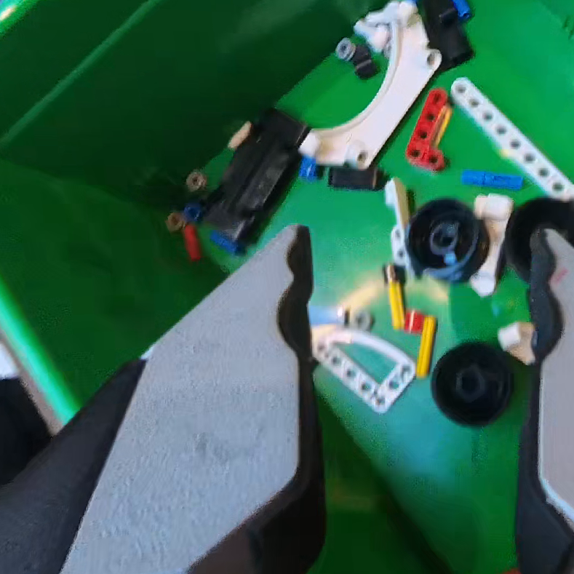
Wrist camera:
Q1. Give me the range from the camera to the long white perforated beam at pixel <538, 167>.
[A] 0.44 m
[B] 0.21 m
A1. [B]

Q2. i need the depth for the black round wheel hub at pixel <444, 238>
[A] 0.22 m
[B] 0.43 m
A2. [A]

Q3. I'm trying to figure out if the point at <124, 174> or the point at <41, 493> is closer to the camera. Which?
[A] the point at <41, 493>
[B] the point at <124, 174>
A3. [A]

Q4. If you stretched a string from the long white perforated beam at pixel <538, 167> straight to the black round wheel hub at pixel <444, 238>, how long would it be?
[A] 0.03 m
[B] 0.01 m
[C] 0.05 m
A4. [C]

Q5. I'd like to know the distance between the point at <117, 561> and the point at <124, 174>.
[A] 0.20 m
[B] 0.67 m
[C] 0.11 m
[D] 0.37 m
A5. [A]

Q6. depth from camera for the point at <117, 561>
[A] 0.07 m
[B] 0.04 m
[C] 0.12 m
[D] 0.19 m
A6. [A]

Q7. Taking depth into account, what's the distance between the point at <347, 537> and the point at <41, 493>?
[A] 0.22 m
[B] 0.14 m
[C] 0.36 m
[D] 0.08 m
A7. [B]

